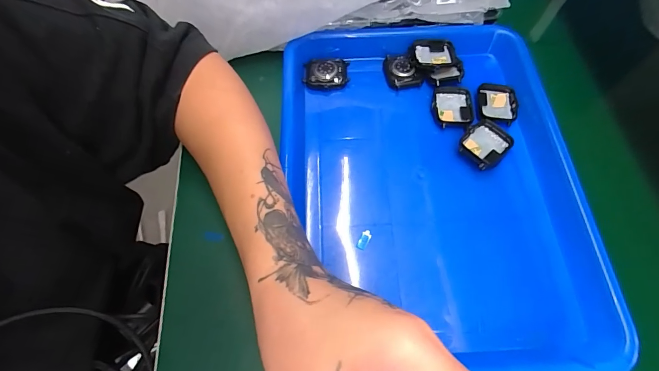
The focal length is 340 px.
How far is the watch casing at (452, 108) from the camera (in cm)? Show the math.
Opposite edges: (432, 106), (472, 106)
Physical size: about 4.0 cm
Size in the image = 472 - 432 = 40 px
Distance from the camera = focal length * physical size / size in the image = 340 * 4.0 / 40 = 34.0 cm
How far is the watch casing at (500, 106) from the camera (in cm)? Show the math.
Opposite edges: (497, 84), (497, 122)
Physical size: about 3.8 cm
Size in the image = 122 - 84 = 38 px
Distance from the camera = focal length * physical size / size in the image = 340 * 3.8 / 38 = 34.0 cm
